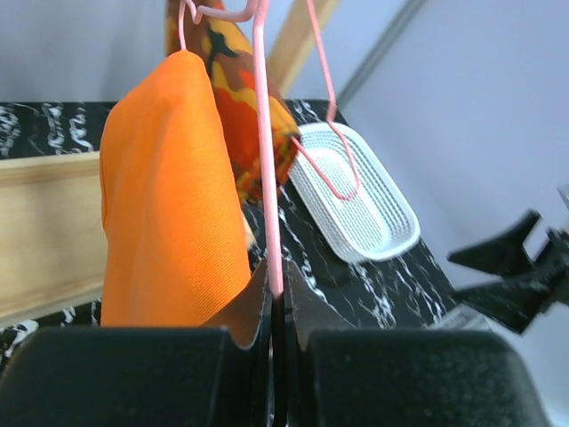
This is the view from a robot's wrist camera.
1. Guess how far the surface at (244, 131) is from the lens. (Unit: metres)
The surface at (244, 131) sits about 0.390 metres away.
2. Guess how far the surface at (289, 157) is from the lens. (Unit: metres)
The surface at (289, 157) sits about 0.400 metres away.
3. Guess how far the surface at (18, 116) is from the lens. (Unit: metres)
The surface at (18, 116) sits about 0.615 metres away.
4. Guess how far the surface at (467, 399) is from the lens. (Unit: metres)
The surface at (467, 399) sits about 0.030 metres away.
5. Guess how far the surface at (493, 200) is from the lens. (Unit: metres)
The surface at (493, 200) sits about 0.809 metres away.
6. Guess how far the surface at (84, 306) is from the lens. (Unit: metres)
The surface at (84, 306) sits about 0.512 metres away.
